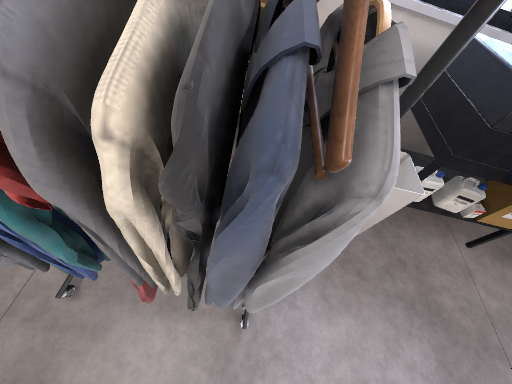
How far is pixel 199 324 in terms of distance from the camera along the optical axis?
1240mm

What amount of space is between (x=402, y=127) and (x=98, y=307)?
114.91 inches

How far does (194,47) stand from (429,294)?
2.181 metres

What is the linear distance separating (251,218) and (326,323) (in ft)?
4.888

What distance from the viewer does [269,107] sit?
0.591 ft

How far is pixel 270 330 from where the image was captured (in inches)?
51.16

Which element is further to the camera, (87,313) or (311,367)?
(311,367)

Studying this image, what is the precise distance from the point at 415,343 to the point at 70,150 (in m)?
1.992

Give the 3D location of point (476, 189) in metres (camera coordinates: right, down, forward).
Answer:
(1.483, -0.017, 1.503)

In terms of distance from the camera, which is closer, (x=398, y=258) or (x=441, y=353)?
(x=441, y=353)

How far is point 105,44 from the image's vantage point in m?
0.218

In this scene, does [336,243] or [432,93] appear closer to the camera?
[336,243]

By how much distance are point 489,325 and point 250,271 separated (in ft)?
7.510

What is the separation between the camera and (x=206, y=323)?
4.102ft

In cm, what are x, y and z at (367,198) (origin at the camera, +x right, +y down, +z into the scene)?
(9.4, 0.5, 18.8)

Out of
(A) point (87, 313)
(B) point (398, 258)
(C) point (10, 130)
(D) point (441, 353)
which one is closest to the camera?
(C) point (10, 130)

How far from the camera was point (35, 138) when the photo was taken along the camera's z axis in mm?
175

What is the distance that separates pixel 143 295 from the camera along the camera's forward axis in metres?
0.810

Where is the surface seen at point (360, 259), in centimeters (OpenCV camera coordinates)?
(79.3, 51.2, 169.6)

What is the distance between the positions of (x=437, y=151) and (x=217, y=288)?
1.481 m

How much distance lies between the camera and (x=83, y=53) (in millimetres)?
189

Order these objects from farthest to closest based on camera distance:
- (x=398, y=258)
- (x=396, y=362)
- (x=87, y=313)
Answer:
(x=398, y=258)
(x=396, y=362)
(x=87, y=313)

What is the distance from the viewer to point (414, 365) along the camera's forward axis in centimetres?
136.2
